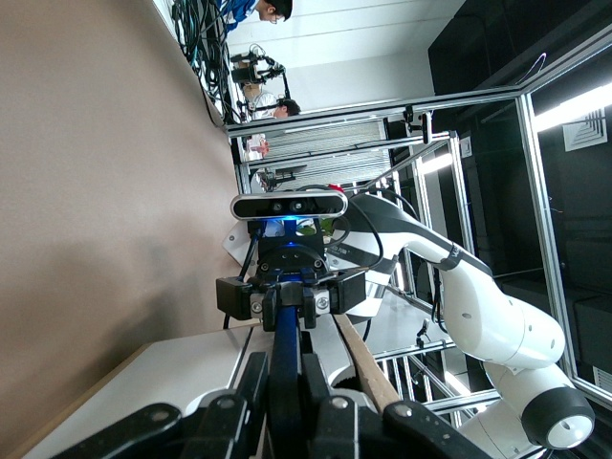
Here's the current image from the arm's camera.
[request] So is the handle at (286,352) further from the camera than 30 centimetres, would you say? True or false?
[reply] False
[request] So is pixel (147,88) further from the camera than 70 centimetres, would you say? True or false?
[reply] False
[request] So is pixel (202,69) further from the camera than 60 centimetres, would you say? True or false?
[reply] True
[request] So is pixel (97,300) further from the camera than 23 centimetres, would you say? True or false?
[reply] True
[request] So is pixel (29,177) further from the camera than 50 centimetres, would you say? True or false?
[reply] False
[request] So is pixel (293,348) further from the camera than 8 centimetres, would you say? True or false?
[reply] True
